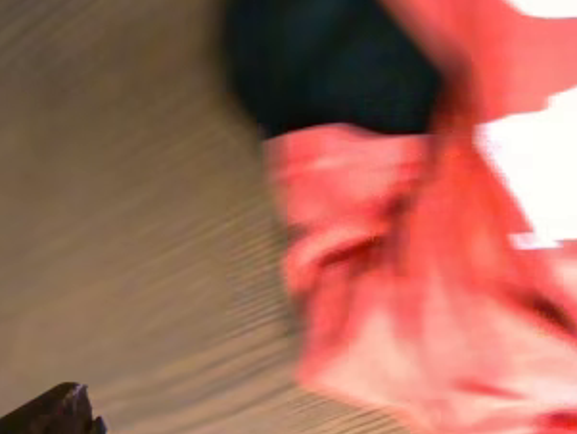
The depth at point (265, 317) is twenty-four centimetres.
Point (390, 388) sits twenty-one centimetres from the camera.
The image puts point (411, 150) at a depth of twenty centimetres.
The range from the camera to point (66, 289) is twenty-seven centimetres.
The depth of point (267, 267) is twenty-four centimetres.
